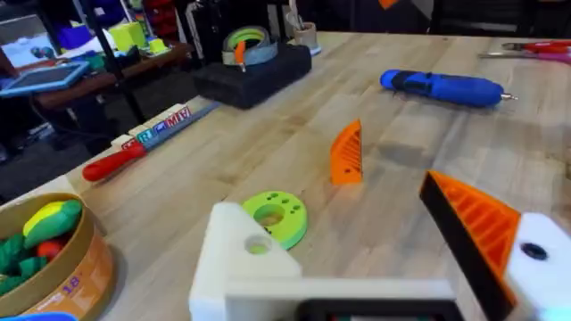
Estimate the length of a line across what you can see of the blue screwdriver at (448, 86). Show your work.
Actual size ≈ 4.6 cm
Edge pixels: (446, 101), (450, 74)
Size in the image = √((450 - 446)² + (101 - 74)²) = 27 px
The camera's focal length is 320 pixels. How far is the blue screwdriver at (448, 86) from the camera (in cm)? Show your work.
Depth = focal length · actual size / size in the image = 320 · 4.6 / 27 = 54.5 cm
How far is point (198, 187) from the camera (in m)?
0.48
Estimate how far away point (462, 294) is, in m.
0.30
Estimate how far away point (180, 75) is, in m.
3.40
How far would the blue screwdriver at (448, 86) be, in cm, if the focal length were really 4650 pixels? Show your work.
Depth = focal length · actual size / size in the image = 4650 · 4.6 / 27 = 792.2 cm
